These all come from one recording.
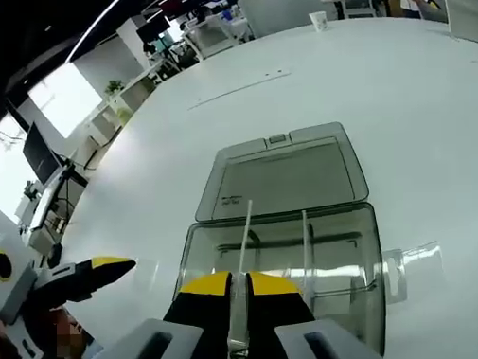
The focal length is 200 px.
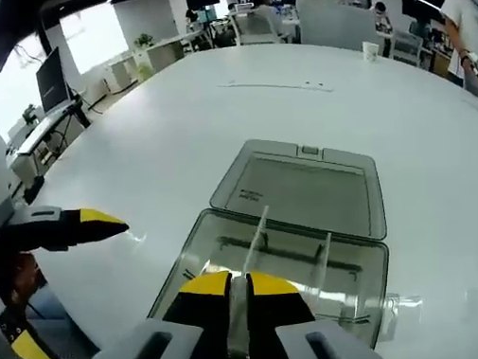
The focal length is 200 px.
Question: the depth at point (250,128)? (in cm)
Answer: About 32.9 centimeters.

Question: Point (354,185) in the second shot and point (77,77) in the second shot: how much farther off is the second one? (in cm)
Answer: by 262.1 centimeters

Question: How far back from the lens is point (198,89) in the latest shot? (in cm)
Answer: Looks like 51.0 centimeters.

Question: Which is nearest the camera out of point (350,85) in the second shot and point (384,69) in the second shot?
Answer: Point (350,85) in the second shot, it seems.

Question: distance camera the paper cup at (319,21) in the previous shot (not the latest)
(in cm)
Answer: Roughly 54.2 centimeters.

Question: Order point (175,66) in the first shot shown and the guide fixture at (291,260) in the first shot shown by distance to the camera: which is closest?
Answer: Closer: the guide fixture at (291,260) in the first shot shown

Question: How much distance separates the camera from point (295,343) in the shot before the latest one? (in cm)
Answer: Estimated at 4.9 centimeters.

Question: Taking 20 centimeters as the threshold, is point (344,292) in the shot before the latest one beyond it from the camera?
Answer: no

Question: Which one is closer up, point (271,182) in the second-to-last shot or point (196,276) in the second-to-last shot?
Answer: Point (196,276) in the second-to-last shot is closest.

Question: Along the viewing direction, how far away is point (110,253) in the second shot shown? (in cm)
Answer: Approximately 20.3 centimeters.

